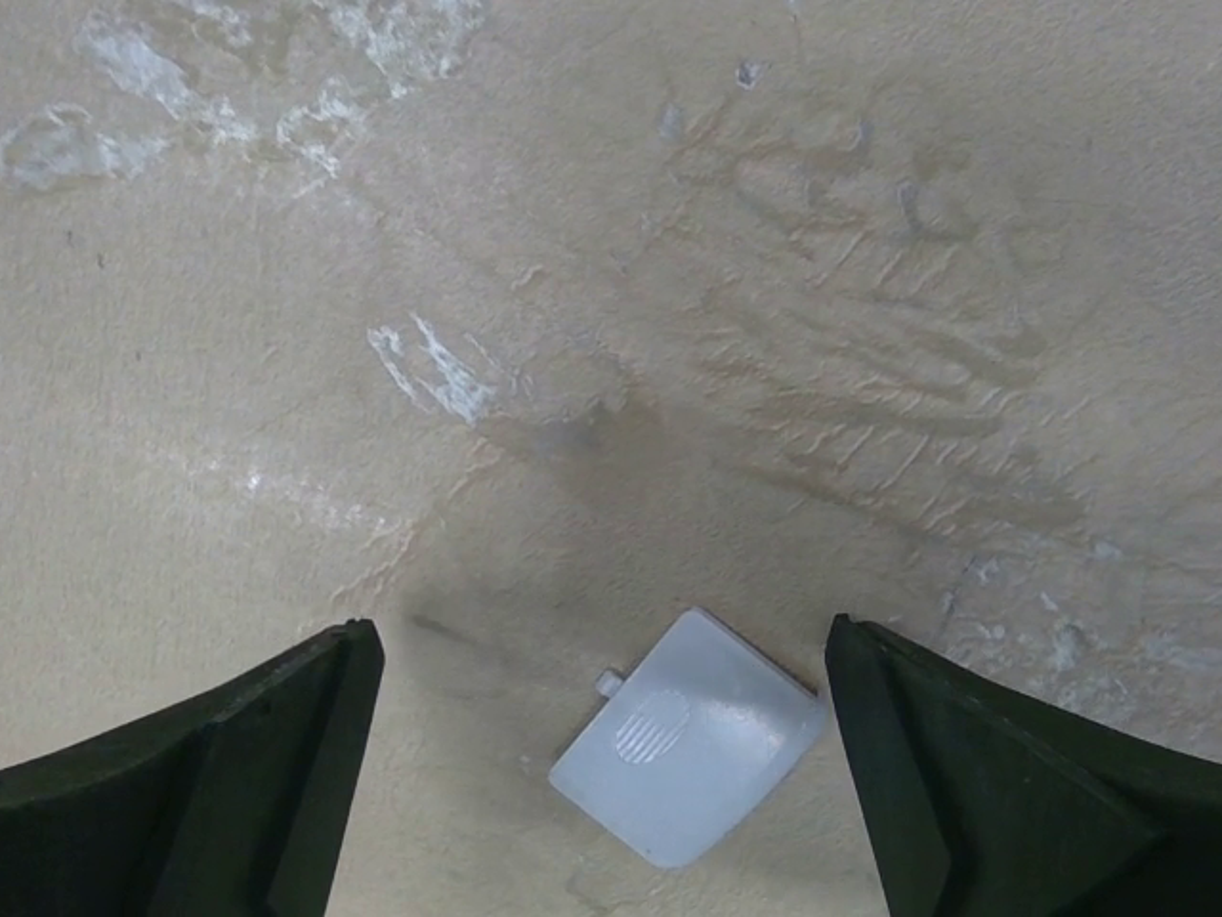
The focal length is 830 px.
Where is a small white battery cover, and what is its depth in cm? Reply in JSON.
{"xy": [690, 734], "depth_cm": 16.4}
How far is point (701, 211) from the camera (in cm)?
13.7
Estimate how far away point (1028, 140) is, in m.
0.129
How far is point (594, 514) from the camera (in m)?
0.154
